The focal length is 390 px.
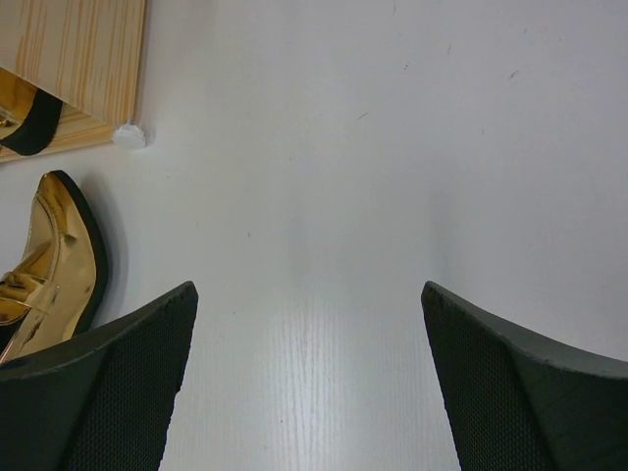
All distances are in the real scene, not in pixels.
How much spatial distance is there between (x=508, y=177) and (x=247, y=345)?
0.277 meters

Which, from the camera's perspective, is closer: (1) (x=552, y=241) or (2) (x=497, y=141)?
(1) (x=552, y=241)

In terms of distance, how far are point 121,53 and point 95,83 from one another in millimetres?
64

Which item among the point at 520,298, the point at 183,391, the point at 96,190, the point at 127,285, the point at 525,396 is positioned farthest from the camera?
the point at 96,190

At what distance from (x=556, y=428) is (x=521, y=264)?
0.266 m

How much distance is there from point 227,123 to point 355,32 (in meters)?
0.166

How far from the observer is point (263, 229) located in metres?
0.384

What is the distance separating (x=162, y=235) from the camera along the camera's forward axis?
16.71 inches

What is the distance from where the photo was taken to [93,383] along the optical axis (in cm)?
7.9

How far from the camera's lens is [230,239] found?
0.394 meters

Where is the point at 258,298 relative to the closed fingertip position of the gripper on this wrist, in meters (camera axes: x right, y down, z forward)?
(-0.050, 0.039, 0.222)

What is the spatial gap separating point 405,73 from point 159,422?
359 mm

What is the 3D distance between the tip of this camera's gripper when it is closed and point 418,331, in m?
0.200

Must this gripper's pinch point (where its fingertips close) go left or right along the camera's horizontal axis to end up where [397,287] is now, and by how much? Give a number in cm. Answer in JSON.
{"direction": "right", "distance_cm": 7.6}

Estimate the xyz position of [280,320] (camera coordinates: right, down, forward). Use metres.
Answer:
(-0.030, 0.078, 0.360)

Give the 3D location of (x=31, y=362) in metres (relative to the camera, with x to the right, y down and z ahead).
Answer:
(-0.057, 0.025, 0.077)

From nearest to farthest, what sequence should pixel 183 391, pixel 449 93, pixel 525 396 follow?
pixel 525 396, pixel 449 93, pixel 183 391

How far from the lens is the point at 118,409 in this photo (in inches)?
3.50

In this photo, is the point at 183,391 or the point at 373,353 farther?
the point at 183,391

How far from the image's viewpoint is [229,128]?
42.3cm

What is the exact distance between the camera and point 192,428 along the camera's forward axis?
367 millimetres

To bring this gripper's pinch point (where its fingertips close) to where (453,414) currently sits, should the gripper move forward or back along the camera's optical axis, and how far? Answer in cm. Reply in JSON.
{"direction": "back", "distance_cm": 3.3}

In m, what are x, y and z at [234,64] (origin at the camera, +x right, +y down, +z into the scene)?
(-0.090, -0.198, 0.439)

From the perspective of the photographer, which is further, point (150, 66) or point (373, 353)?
point (150, 66)

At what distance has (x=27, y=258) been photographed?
388 mm

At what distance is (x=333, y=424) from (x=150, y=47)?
19.34 inches

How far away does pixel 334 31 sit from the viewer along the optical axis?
40.4 centimetres
